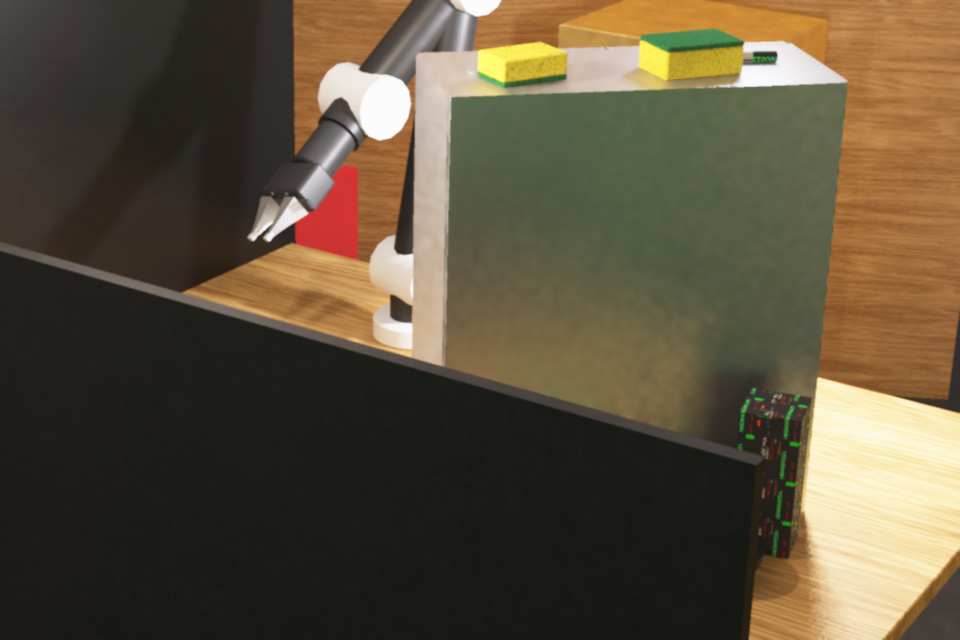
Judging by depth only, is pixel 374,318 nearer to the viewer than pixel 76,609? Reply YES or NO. NO
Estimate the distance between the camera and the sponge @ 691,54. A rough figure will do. 2.3 meters
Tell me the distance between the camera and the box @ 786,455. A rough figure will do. 2.3 meters
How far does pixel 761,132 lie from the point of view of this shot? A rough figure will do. 2.3 meters
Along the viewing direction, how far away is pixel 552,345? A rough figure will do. 2.3 meters
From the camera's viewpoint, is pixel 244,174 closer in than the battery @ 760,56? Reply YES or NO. NO
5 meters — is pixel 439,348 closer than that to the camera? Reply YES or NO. YES
